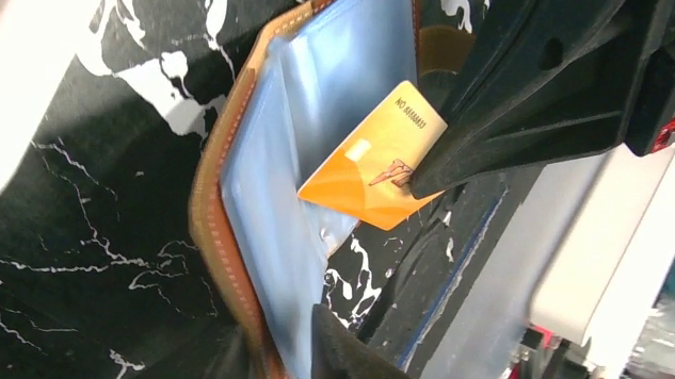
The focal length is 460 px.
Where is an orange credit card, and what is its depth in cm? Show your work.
Location: (369, 160)
Edge pixels: (348, 213), (440, 116)
Size in pixels = √((440 − 348)² + (213 − 116)²) = 134 px
True size ≈ 5.1 cm
Depth = focal length × true size / size in pixels = 460 × 5.1 / 134 = 17.5 cm
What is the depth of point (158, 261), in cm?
14.4
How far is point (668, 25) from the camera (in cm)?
12.7
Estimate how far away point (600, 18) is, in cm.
12.1
